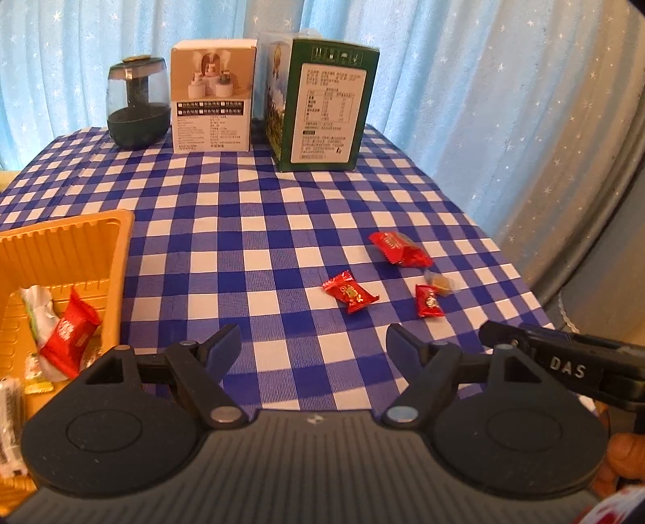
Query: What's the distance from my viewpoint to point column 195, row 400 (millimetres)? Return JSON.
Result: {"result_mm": 63}
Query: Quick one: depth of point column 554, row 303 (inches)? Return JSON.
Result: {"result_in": 37.2}
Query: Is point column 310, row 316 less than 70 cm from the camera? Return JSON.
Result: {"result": true}
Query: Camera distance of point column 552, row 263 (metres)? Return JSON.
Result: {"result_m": 0.945}
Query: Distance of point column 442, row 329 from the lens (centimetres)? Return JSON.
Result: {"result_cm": 28.0}
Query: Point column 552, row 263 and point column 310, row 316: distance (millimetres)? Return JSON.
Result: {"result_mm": 1185}
